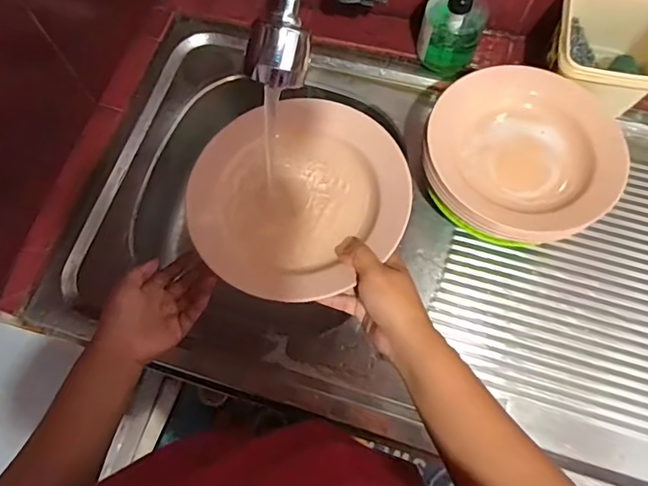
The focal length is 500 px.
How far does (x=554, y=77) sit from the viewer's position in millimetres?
603

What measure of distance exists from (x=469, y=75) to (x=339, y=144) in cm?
20.6

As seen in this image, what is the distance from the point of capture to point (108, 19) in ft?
2.128

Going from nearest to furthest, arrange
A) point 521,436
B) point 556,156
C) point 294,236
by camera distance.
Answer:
point 521,436 → point 294,236 → point 556,156

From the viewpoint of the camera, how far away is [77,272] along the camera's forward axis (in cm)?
62.1

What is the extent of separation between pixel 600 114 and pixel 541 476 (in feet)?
1.377

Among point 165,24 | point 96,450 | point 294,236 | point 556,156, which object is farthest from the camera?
point 165,24

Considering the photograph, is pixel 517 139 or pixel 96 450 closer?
pixel 96 450

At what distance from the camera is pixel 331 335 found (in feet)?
1.946

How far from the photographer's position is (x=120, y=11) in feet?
2.156

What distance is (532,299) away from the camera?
607mm

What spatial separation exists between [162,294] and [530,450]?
0.354 meters

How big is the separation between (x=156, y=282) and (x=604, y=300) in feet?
1.705

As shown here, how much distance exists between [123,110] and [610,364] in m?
0.699

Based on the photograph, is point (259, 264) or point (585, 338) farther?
point (585, 338)

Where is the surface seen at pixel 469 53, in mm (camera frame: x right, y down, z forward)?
(202, -266, 682)

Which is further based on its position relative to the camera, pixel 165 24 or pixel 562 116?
pixel 165 24

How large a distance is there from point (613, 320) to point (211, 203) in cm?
48.7

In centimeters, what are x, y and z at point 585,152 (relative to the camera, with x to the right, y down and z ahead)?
(30.1, -10.7, 58.3)

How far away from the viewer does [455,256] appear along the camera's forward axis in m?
0.631

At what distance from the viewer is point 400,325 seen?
1.393ft

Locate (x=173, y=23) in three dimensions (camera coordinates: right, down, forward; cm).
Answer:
(-22.9, -33.4, 72.0)

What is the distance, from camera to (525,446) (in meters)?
0.373
